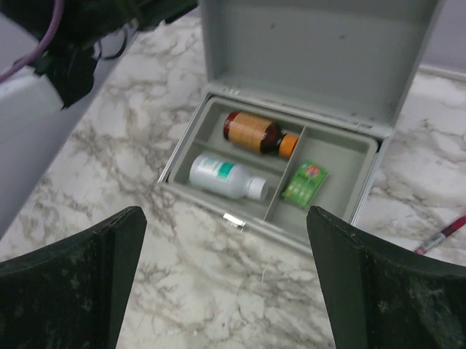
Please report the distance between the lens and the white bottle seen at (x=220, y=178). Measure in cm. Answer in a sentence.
Measured from the camera, the white bottle seen at (x=220, y=178) is 36.7 cm away.
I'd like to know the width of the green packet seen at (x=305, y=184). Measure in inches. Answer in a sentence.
The real width of the green packet seen at (x=305, y=184) is roughly 1.4 in.
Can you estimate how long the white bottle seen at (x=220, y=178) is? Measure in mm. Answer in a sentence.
The true length of the white bottle seen at (x=220, y=178), not its pixel size, is 109 mm.
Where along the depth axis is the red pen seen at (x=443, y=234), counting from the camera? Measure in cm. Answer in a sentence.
The camera is separated from the red pen seen at (x=443, y=234) by 37.0 cm.
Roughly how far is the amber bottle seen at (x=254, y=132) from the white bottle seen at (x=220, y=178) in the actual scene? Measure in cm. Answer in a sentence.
The distance of the amber bottle seen at (x=254, y=132) from the white bottle seen at (x=220, y=178) is about 7.6 cm.
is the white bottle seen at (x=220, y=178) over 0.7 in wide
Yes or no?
yes
